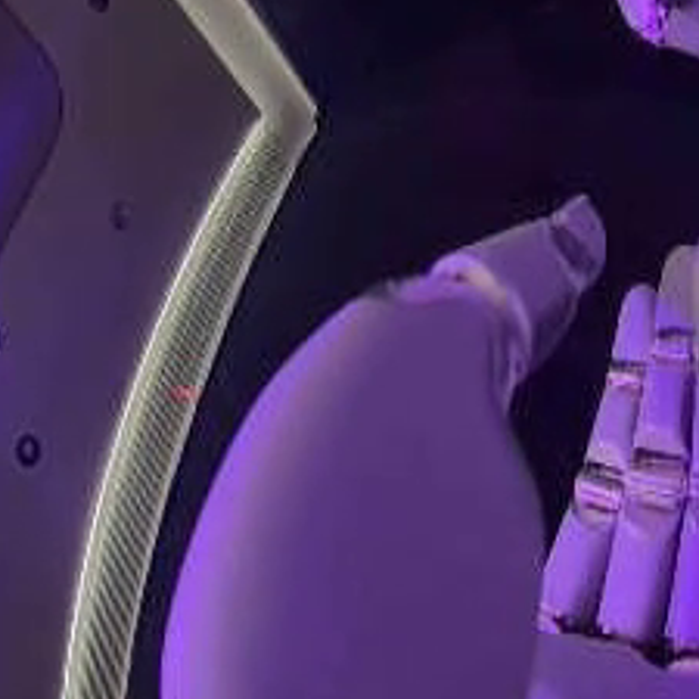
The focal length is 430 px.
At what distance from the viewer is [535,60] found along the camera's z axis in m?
1.06

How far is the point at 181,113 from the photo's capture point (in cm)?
158.5

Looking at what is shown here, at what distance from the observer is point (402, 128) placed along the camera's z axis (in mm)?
1433

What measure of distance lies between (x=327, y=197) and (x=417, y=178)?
17.94 inches

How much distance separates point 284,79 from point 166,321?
3.204 ft

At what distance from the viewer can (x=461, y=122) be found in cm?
121.0

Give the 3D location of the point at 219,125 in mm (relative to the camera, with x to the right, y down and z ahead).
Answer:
(-581, -723, 1710)

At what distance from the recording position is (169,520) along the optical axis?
1412 millimetres

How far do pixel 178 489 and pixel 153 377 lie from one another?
0.32 m

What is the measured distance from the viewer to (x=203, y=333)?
5.367 ft

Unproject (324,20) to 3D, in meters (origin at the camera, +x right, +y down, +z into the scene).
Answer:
(-0.182, -1.080, 1.626)

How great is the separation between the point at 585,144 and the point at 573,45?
0.36m

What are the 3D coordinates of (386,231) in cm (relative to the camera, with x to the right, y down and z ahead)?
(10.5, -28.6, 127.8)

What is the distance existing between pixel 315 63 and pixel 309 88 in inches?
5.07

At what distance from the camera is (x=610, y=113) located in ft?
2.60

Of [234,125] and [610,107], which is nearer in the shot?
[610,107]

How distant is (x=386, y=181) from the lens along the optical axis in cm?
137.7

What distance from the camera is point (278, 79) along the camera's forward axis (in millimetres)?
1829

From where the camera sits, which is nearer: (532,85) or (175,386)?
(532,85)

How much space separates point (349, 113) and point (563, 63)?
1.00 m
